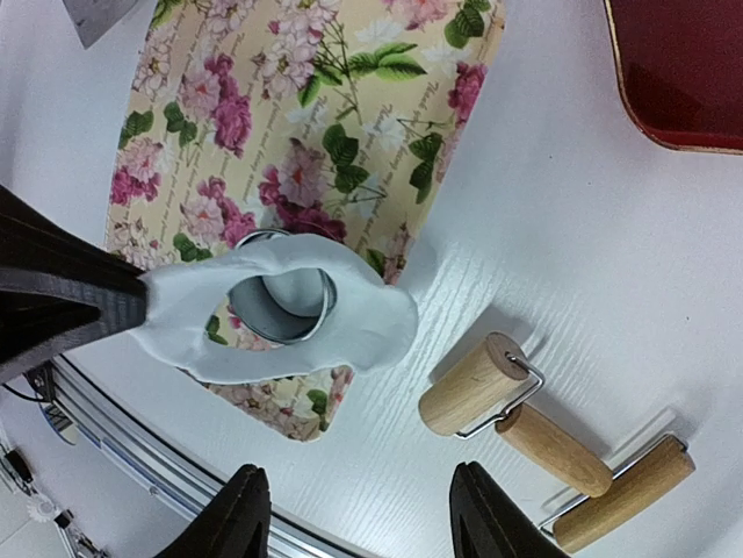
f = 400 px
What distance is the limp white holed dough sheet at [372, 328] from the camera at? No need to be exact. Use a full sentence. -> From where the picture was taken, the limp white holed dough sheet at [372, 328] is about 18 cm away.
